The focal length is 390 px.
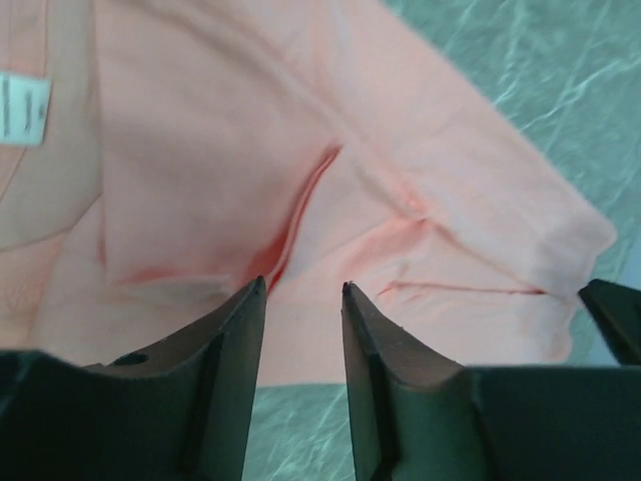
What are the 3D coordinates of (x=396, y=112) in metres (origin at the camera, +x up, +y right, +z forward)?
(0.087, 0.051, 0.261)

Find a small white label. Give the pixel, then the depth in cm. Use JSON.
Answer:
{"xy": [20, 108], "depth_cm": 14.8}

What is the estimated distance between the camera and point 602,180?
0.49 meters

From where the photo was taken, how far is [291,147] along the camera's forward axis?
225 millimetres

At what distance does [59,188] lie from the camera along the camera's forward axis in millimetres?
166

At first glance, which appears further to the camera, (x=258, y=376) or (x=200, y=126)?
(x=258, y=376)

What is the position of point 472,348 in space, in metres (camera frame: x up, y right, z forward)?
(-0.113, 0.164, 0.418)

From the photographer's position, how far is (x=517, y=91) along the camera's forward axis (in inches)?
13.19

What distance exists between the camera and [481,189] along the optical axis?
34.5 cm

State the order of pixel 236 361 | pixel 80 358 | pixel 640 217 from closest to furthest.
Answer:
pixel 236 361 → pixel 80 358 → pixel 640 217

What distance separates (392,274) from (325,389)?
0.343 ft

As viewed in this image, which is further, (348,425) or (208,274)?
(348,425)

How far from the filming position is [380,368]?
0.07 m

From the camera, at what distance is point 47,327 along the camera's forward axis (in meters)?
0.18

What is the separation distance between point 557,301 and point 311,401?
39.4 centimetres

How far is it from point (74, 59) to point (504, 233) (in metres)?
0.37

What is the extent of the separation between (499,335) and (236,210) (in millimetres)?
364

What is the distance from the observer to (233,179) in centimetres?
21.0
